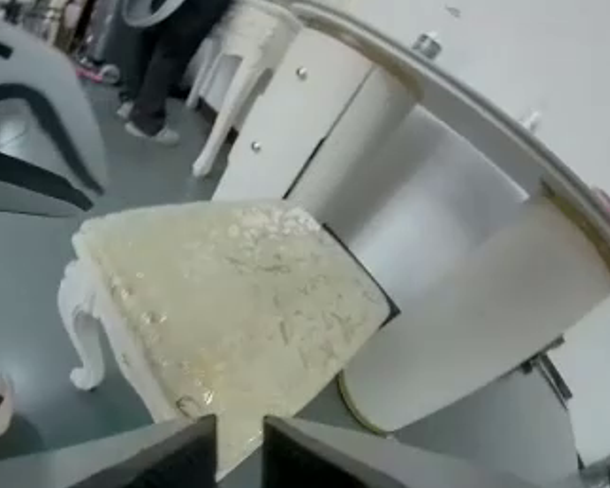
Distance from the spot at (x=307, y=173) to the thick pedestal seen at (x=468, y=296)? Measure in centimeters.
52.1

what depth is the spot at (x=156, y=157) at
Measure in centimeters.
122.5

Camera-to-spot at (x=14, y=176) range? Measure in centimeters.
10.5

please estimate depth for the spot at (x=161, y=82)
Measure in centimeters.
112.9

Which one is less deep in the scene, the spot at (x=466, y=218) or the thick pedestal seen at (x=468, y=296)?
thick pedestal seen at (x=468, y=296)

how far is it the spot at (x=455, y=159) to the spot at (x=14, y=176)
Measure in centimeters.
124.3

